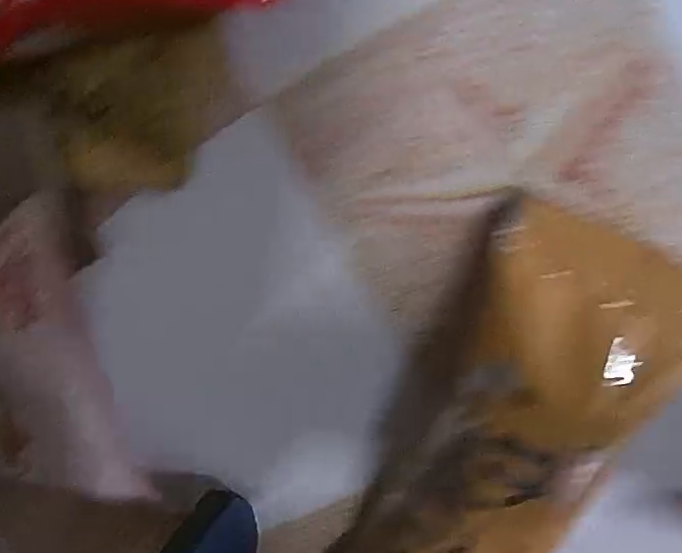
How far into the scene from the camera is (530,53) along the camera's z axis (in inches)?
3.53

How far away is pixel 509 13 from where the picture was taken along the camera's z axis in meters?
0.09

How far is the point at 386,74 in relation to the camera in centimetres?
9.7

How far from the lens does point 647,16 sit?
0.270 ft

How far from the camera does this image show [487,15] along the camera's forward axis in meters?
0.09

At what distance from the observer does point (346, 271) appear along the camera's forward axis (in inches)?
4.20
